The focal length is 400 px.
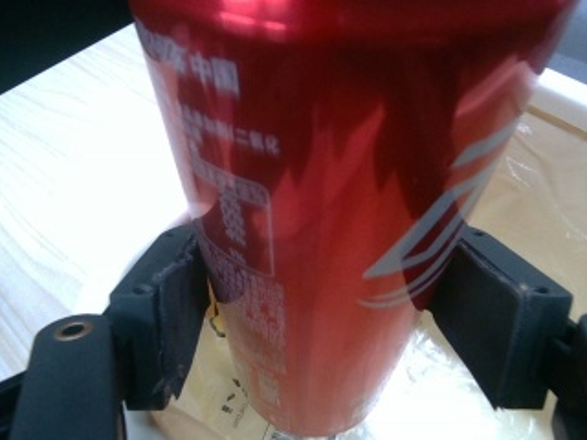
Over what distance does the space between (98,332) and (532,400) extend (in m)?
0.077

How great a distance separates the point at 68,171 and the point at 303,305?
0.304m

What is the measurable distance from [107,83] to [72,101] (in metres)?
0.036

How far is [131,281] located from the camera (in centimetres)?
7.1

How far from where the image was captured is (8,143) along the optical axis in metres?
0.326

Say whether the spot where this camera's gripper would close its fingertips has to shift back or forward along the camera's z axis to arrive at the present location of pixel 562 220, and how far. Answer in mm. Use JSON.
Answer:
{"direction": "forward", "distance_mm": 37}

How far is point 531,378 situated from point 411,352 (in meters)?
0.156

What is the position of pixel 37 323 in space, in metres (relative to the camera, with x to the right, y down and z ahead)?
(-0.159, 0.064, 0.241)

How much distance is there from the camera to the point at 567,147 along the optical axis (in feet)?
0.441

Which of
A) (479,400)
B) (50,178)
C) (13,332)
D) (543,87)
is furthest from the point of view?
(50,178)

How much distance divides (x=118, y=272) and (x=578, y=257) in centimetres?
24.9

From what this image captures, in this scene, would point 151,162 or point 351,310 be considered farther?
point 151,162

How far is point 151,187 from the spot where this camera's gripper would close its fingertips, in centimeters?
22.0

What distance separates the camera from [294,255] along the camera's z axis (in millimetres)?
61

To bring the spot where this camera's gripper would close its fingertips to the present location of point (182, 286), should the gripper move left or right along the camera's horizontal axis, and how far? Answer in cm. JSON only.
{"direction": "left", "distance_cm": 2.8}

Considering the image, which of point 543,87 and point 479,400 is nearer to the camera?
point 543,87

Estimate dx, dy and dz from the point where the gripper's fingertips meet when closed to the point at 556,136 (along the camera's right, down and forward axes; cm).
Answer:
(8.2, -3.4, 2.2)

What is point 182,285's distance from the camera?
7.9 centimetres

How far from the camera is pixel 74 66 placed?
0.384 meters

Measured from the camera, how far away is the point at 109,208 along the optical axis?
0.947 feet

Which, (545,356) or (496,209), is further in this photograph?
(496,209)

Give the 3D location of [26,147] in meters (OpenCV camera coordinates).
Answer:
(-0.223, -0.061, 0.324)

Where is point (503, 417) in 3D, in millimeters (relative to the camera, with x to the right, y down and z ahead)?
(106, 100, 203)

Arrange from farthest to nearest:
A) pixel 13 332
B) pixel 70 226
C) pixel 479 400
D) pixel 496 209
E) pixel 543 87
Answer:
1. pixel 70 226
2. pixel 13 332
3. pixel 479 400
4. pixel 496 209
5. pixel 543 87

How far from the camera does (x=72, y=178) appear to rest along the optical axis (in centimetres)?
30.5

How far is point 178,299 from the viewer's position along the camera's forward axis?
0.254 ft

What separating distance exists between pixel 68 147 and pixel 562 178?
33.7 cm
